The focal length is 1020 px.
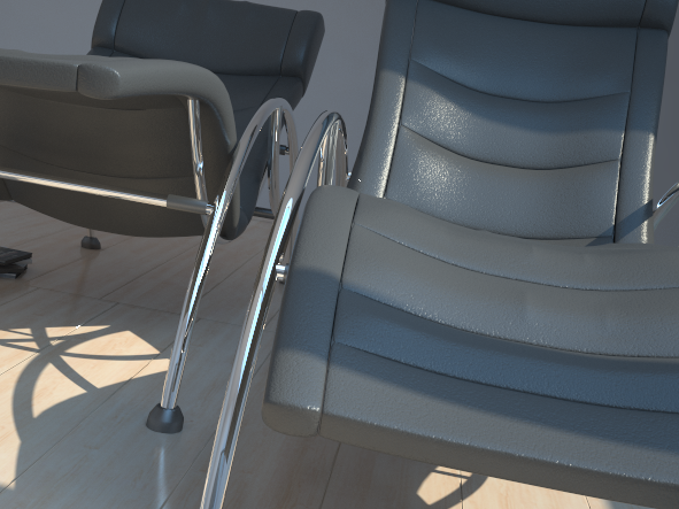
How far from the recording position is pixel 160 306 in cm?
304

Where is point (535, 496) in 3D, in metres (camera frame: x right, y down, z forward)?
(0.38, 0.47, 2.00)

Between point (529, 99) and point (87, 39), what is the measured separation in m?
3.27

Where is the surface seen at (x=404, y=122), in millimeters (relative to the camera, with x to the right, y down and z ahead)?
(154, -314, 2457)

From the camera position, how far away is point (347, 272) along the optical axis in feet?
4.71

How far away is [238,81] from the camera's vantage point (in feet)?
10.7

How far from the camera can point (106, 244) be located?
12.8 ft

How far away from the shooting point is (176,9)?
3.37 metres

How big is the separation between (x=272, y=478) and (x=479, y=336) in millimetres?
636

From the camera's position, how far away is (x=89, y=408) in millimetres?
2050

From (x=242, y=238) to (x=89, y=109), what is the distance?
2.41 metres

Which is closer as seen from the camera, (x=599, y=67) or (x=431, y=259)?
(x=431, y=259)

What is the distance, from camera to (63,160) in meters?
2.41

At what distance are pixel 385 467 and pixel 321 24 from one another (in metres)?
1.82

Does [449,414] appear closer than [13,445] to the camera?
Yes

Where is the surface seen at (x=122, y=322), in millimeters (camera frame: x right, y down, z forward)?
(-599, 187, 2774)

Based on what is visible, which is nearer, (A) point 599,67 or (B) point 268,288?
(B) point 268,288

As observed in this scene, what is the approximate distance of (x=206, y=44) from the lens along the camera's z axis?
3.33 metres

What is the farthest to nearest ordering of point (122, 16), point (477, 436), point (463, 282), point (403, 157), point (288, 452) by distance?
1. point (122, 16)
2. point (403, 157)
3. point (288, 452)
4. point (463, 282)
5. point (477, 436)

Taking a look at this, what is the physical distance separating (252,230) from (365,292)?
3.51 m

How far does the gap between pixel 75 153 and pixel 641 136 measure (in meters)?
1.32

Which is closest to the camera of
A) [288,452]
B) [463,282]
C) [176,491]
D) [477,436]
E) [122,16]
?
[477,436]

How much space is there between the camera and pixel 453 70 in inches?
101
